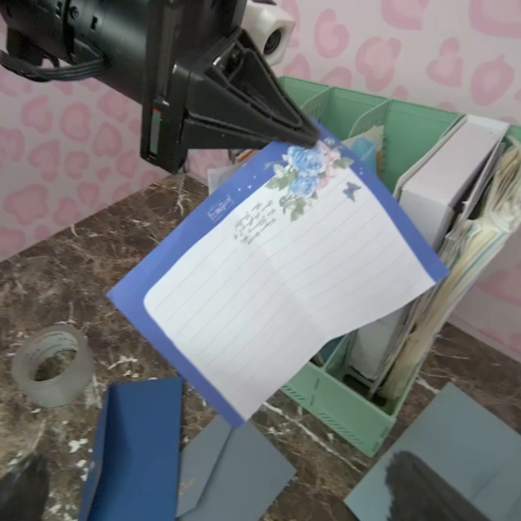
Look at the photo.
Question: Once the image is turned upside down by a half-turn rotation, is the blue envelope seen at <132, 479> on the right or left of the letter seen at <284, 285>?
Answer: right

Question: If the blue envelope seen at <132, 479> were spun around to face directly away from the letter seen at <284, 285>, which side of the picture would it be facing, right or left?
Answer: left

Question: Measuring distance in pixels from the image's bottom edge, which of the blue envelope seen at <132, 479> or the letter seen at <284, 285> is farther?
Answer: the letter

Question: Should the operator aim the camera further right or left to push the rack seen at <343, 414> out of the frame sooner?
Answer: left

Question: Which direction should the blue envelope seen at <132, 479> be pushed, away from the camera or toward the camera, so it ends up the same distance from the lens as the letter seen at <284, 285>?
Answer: toward the camera

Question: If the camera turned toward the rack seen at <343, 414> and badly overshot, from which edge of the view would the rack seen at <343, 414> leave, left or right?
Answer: left

